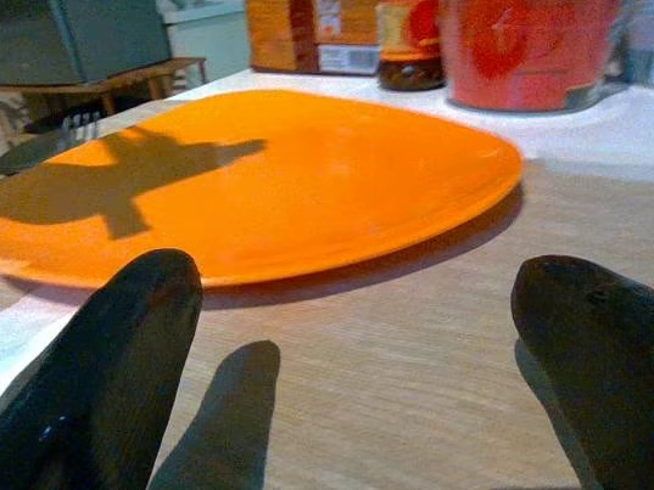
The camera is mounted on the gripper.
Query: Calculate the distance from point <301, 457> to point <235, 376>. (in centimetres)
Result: Around 3.1 centimetres.
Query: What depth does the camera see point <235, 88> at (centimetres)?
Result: Around 47.8 centimetres.
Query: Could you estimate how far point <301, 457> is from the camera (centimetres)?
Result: Around 10.2 centimetres.
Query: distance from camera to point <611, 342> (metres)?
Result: Around 0.072 metres.
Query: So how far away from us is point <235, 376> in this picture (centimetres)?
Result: Around 12.4 centimetres.
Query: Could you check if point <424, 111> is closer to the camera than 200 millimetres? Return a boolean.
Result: False
